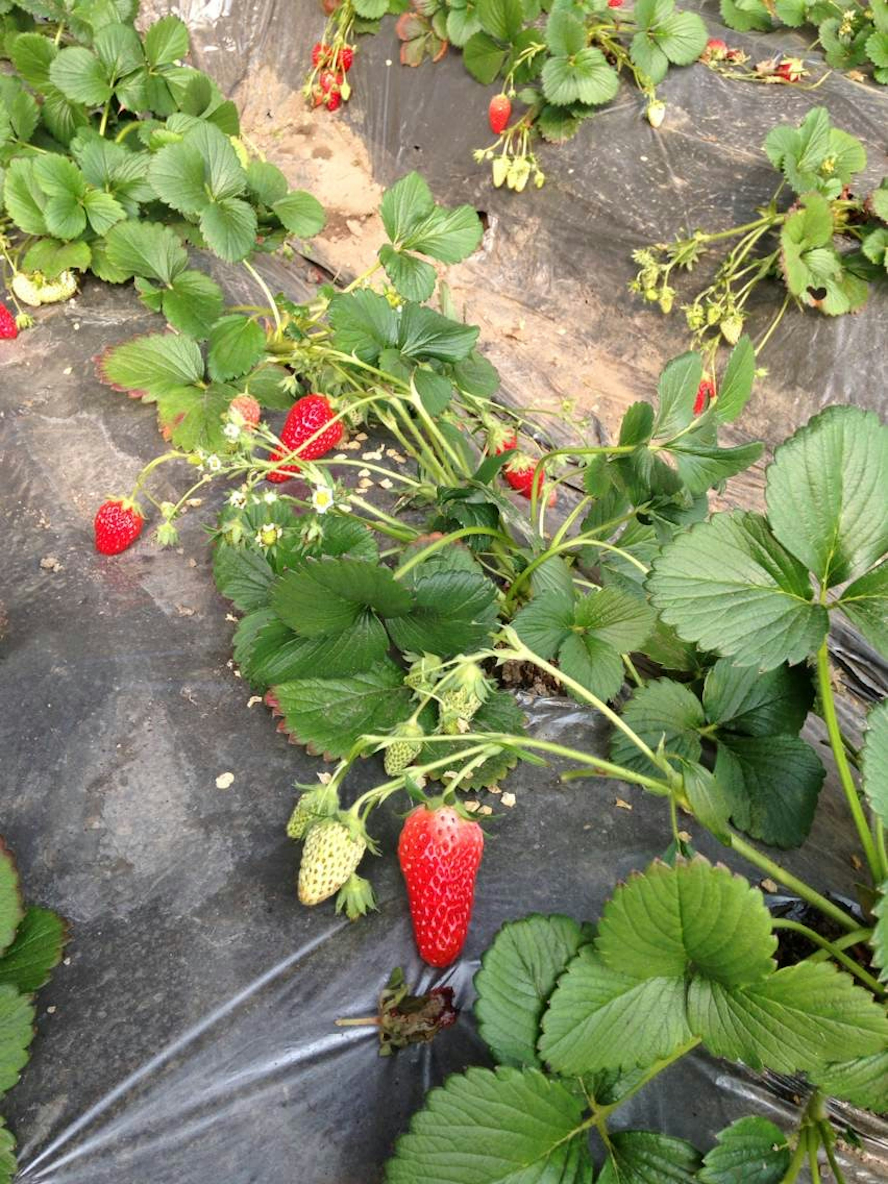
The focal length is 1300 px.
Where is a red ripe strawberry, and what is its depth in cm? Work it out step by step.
Position in the image: (439, 879)
Edge pixels: (439, 805), (441, 965)
Apparent size = √((441 − 439)² + (965 − 805)²) = 160 px
Real size ≈ 5.8 cm
Distance = focal length × real size / apparent size = 1300 × 5.8 / 160 = 47.1 cm
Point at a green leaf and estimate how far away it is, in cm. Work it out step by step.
Position in the image: (741, 585)
Edge pixels: (666, 547), (819, 642)
Apparent size = √((819 − 666)² + (642 − 547)²) = 180 px
Real size ≈ 6.4 cm
Distance = focal length × real size / apparent size = 1300 × 6.4 / 180 = 46.2 cm
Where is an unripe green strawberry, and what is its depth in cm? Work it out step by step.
Position in the image: (328, 860)
Edge pixels: (307, 904), (343, 824)
Apparent size = √((343 − 307)² + (904 − 824)²) = 88 px
Real size ≈ 3.2 cm
Distance = focal length × real size / apparent size = 1300 × 3.2 / 88 = 47.3 cm
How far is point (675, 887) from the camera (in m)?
0.405
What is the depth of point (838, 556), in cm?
45.8
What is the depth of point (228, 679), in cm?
62.7
